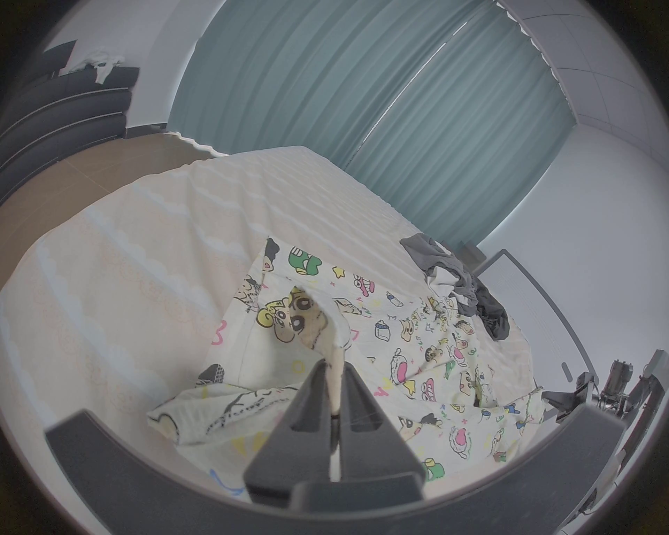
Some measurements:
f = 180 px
In camera coordinates, the surface at column 400, row 217 has a depth of 113.1 cm.
From the camera's viewpoint, the farther of the surface at column 251, row 313 and the surface at column 413, row 215 is the surface at column 413, row 215.
The direct distance between the surface at column 474, row 188 and the surface at column 290, row 118 works out to 170.4 cm.
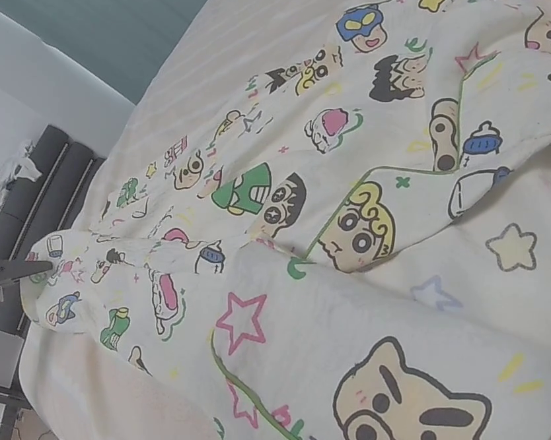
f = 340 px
In camera coordinates, the surface at column 88, row 163 has a depth of 194.9 cm.
From the camera's viewpoint, the farther of the surface at column 302, row 320 and the surface at column 71, row 438 is the surface at column 71, row 438.
The direct distance between the surface at column 370, row 175 and the surface at column 246, row 163 works out to 12.2 cm.
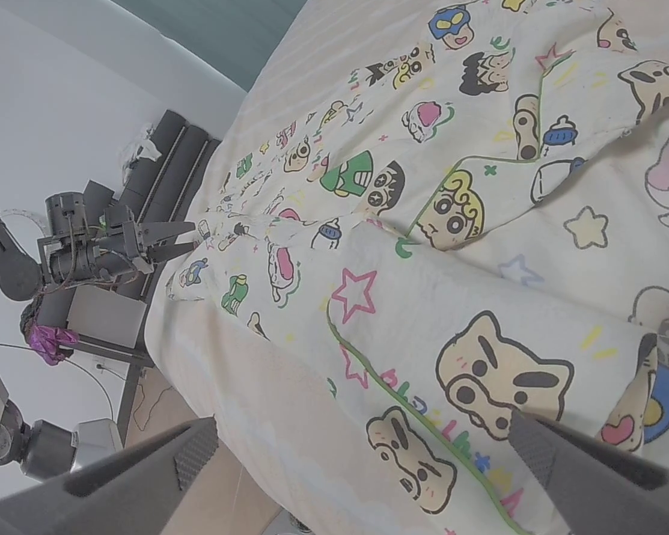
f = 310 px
In camera coordinates, the surface at column 97, row 385 has a depth of 181.0 cm.
From the camera's viewpoint, the farther of the surface at column 585, row 140 and the surface at column 106, row 190 is the surface at column 106, row 190.
The direct distance between the surface at column 94, row 299 and the surface at column 96, row 148 works out to 95.4 cm.
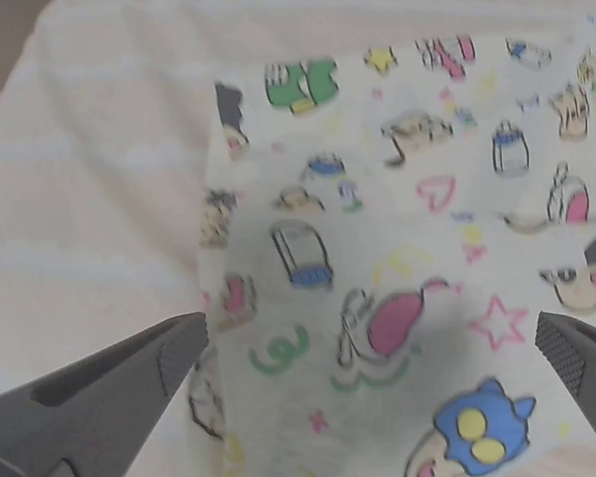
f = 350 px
In camera coordinates, the surface at column 331, row 5 has a depth of 24.7 cm.
From the camera's viewpoint, the farther of the surface at column 291, row 247 and the surface at column 246, row 49 is the surface at column 246, row 49.
The direct distance between the surface at column 272, row 40 and the surface at column 466, row 63 works out to 14.9 cm.
